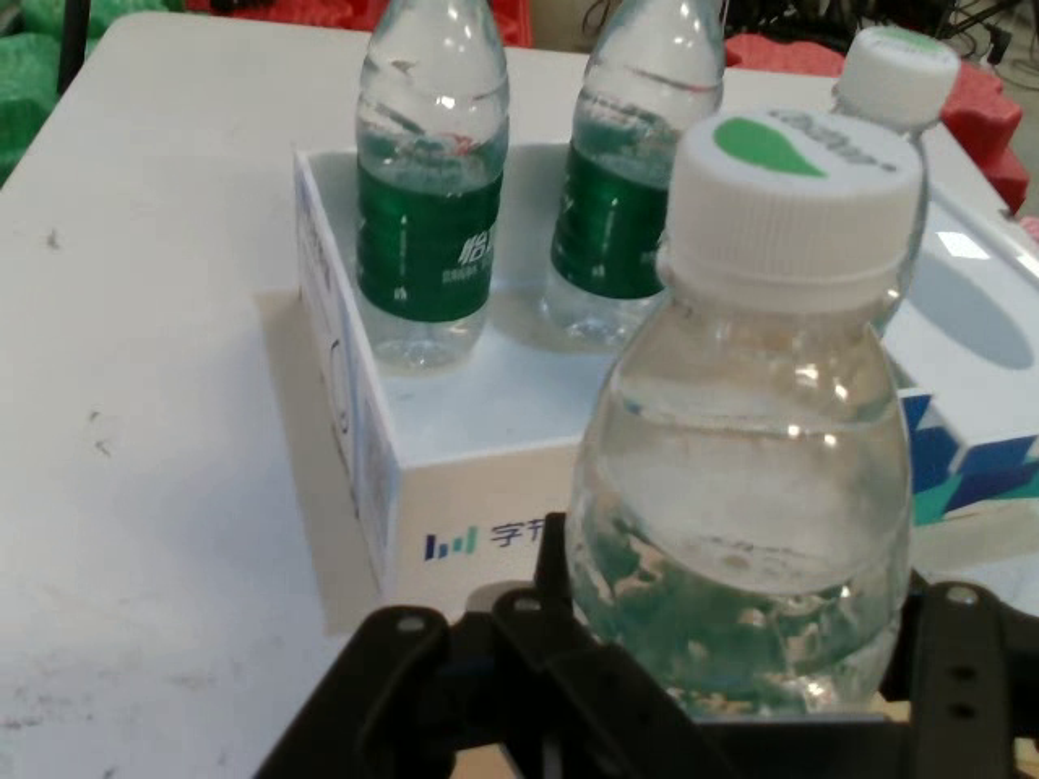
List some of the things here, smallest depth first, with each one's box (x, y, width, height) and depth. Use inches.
1. white cardboard box: [295, 144, 744, 471]; 11.8 in
2. green plastic object: [0, 32, 60, 151]; 29.3 in
3. red plastic object: [726, 34, 303, 179]; 34.1 in

